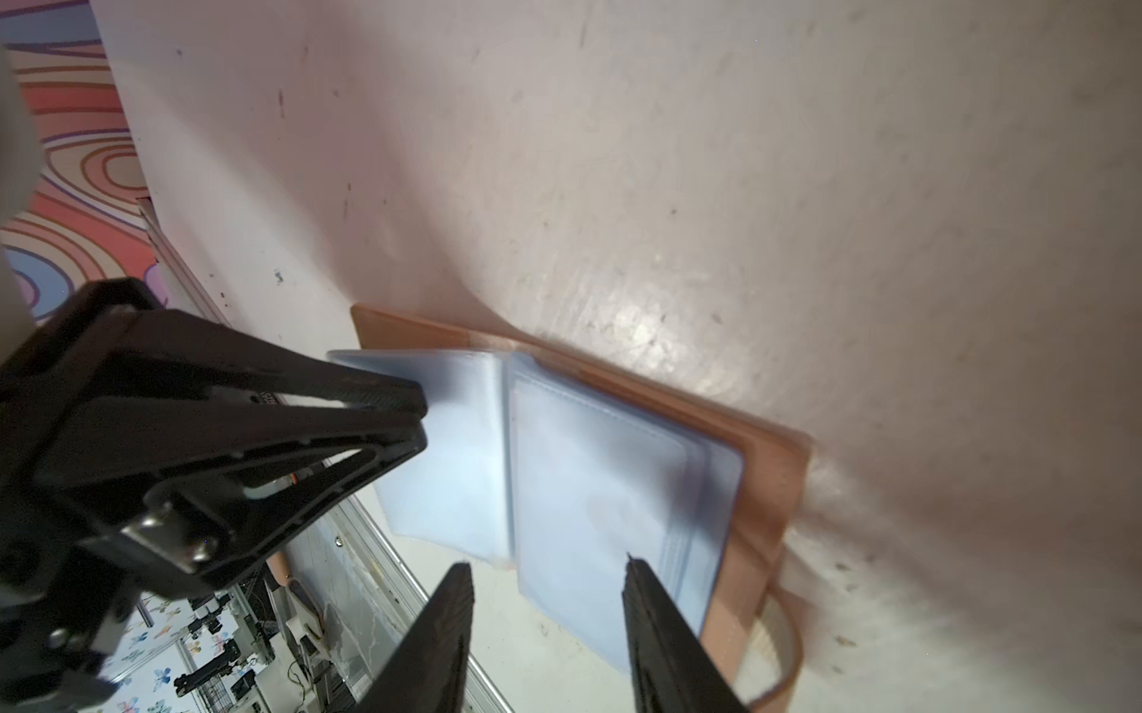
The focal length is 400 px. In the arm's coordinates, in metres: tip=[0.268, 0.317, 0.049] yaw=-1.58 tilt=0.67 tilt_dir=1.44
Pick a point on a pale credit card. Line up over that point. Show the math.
Pale credit card: at (597, 488)
Going straight down, the gripper lands at: (626, 500)
Error right in the picture ≈ -0.010 m
Error up in the picture ≈ -0.001 m
Picture right, in the arm's axes = (cos(yaw), sin(yaw)) = (cos(-1.58), sin(-1.58)) = (-0.009, -1.000)
Picture up, in the arm's axes = (-sin(yaw), cos(yaw)) = (1.000, -0.009)
Move = error right * picture right + error up * picture up = -0.010 * (-0.009, -1.000) + (-0.001) * (1.000, -0.009) = (-0.001, 0.010) m
Target = tip + move = (0.268, 0.317) + (-0.001, 0.010) = (0.267, 0.327) m
Distance to move = sqrt((-0.001)^2 + 0.010^2) = 0.010 m
Lined up before moving (within 0.02 m)? 0.010 < 0.02, so yes
